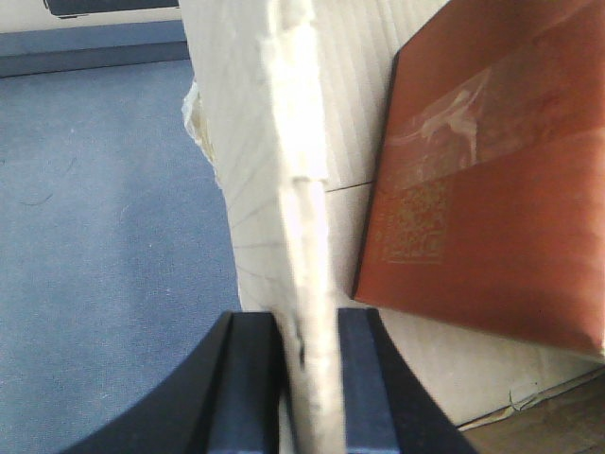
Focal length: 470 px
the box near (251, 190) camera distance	4.2in
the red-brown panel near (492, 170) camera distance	6.3in
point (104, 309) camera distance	21.2in
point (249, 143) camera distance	3.9in
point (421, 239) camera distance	7.6in
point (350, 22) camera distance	10.4in
